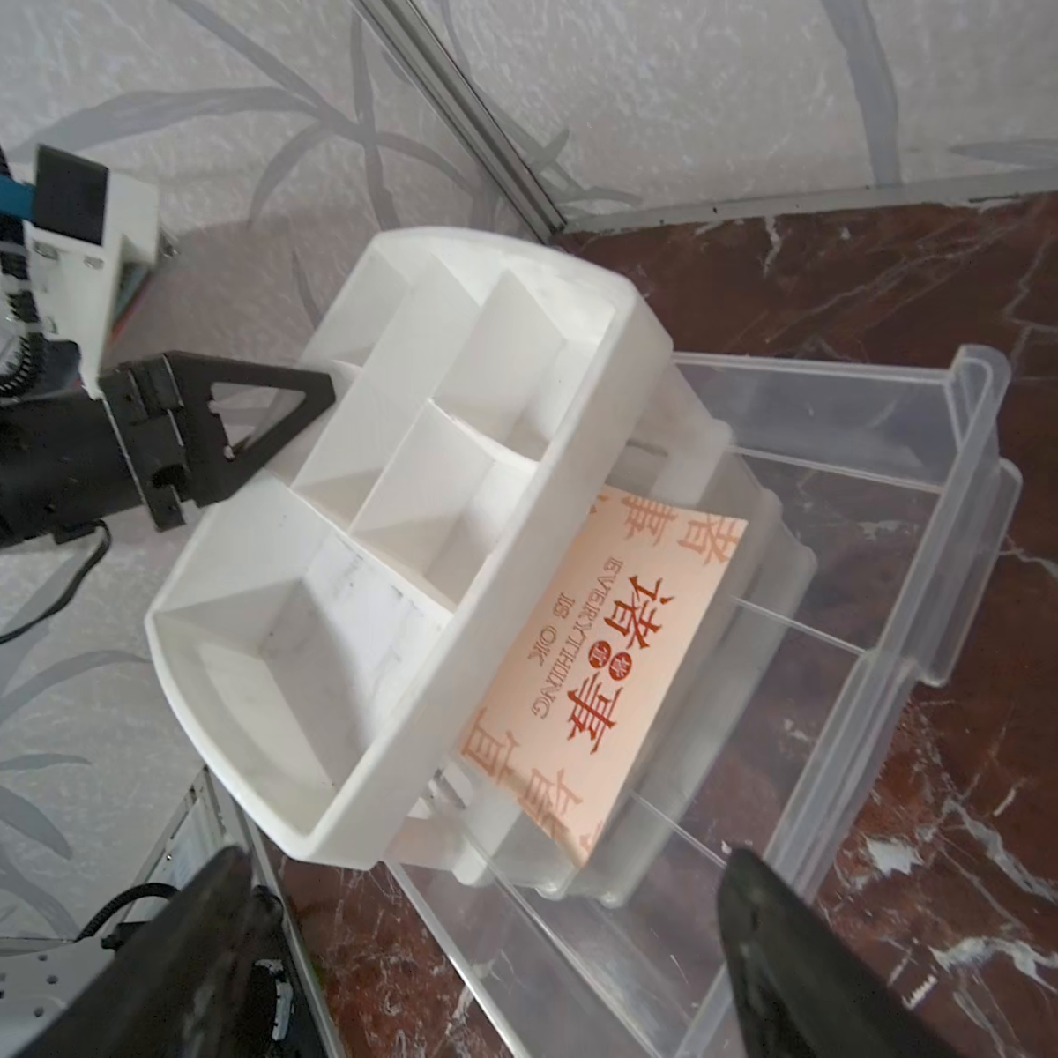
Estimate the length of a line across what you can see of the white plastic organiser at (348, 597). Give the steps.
Actual size ≈ 23.1 cm
Opposite edges: (236, 797), (545, 249)
Size in the image = sqrt((545 - 236)^2 + (797 - 249)^2) = 629 px
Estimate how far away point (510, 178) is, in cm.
70.2
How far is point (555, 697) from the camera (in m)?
0.277
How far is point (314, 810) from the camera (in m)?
0.232
